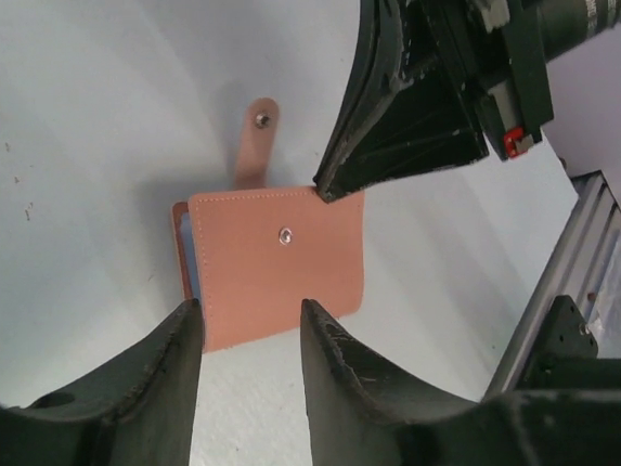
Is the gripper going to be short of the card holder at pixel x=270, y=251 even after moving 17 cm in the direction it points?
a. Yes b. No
b.
